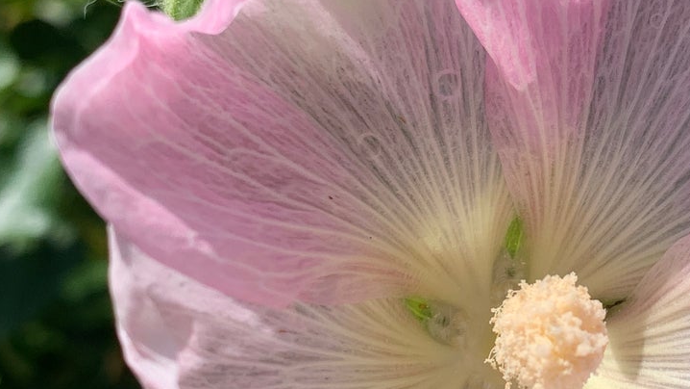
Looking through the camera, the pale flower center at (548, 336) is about 20.1 cm away.
